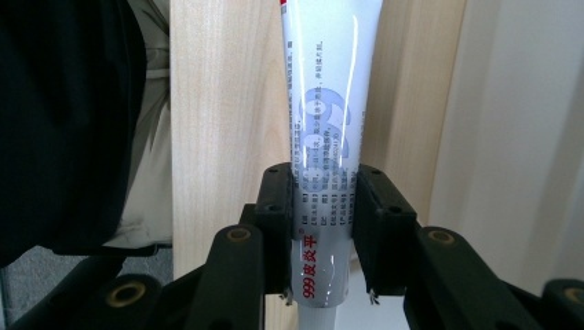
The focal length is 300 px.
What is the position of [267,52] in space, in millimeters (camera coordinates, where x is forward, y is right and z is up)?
(194, -15, 73)

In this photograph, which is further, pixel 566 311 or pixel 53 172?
pixel 53 172

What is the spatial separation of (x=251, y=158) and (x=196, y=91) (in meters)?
0.058

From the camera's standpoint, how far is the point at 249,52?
194 millimetres

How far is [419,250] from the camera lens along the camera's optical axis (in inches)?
2.63

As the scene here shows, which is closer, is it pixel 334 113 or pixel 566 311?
pixel 566 311

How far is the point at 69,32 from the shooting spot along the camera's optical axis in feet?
0.737

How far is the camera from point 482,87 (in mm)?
161

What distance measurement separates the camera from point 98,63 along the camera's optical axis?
0.803ft

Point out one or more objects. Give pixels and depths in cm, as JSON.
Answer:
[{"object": "white tube", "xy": [324, 138], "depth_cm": 8.7}]

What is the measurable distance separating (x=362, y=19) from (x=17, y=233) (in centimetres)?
30.1

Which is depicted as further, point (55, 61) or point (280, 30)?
point (55, 61)

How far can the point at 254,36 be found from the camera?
192 millimetres

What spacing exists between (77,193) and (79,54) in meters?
0.118

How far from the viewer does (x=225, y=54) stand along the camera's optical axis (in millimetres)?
195

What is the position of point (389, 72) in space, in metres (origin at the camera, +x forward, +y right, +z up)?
(0.194, 0.063, 0.060)

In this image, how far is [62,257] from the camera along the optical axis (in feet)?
3.170

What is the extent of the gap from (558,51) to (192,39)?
190mm
